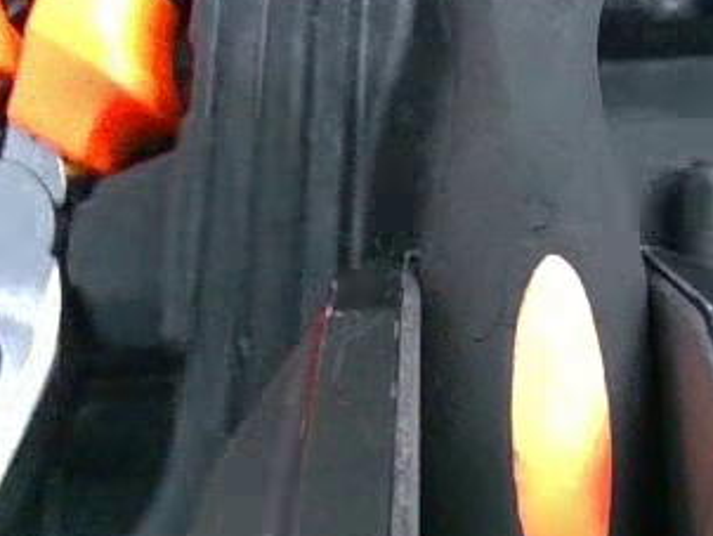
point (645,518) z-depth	0.076 metres
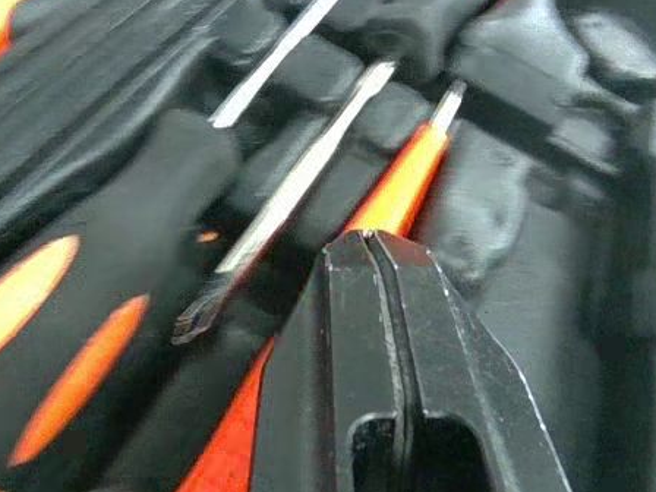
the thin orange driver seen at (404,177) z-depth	0.118 metres
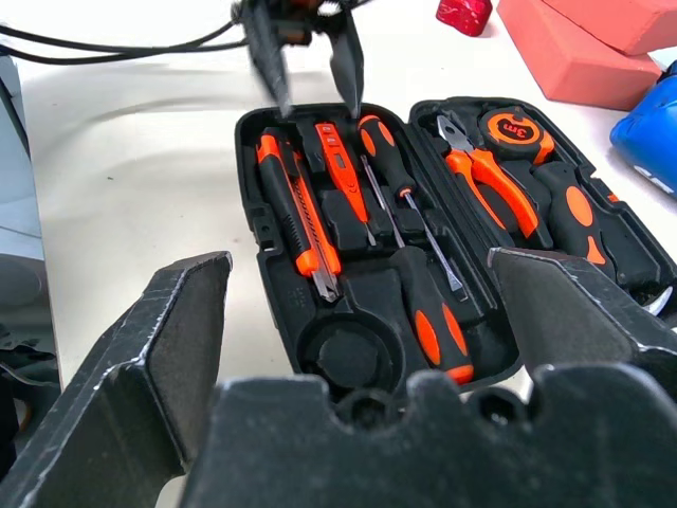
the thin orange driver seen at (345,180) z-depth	0.301 metres
